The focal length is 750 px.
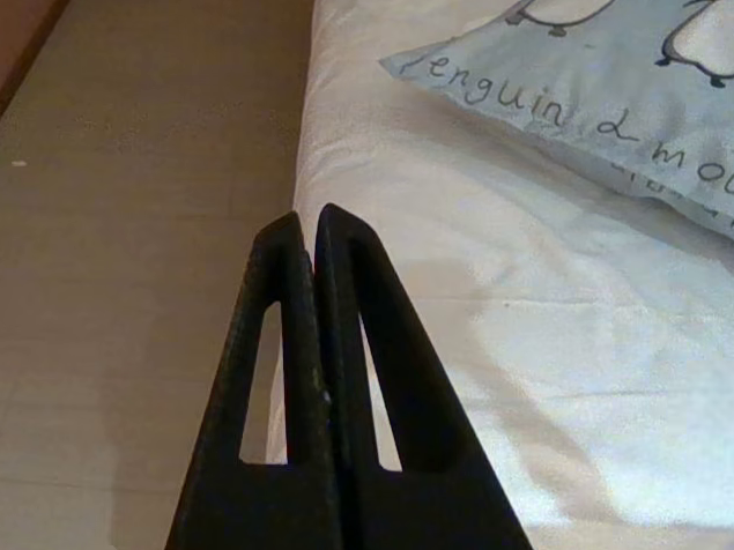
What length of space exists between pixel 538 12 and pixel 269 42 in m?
1.261

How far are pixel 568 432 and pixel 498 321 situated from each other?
3.38 inches

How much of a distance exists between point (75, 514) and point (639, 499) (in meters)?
0.760

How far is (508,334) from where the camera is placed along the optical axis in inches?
20.63

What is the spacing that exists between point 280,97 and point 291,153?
0.189m

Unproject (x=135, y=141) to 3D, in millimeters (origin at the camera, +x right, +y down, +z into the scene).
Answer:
(-474, -274, 1492)

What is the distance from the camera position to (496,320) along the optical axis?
0.531 meters

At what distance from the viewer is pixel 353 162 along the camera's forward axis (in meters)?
0.660

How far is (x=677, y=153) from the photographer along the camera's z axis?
557 mm

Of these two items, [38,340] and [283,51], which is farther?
[283,51]

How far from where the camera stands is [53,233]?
1.299 meters

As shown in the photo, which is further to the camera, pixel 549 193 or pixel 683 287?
pixel 549 193

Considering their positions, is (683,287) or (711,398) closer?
(711,398)

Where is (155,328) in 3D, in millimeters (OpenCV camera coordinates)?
(-343, 87, 1185)

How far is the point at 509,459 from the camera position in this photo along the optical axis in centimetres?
47.4

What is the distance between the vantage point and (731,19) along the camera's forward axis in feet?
1.866

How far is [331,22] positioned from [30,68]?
1087 millimetres

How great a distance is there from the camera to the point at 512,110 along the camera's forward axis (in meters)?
0.605

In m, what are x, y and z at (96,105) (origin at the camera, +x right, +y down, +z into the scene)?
(-0.583, -0.366, 1.559)

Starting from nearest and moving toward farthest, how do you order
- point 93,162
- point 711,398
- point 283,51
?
1. point 711,398
2. point 93,162
3. point 283,51

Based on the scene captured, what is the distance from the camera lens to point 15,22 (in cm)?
156.1

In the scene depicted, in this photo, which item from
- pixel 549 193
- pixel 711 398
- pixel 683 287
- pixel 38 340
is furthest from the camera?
pixel 38 340

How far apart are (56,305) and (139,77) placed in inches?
26.00
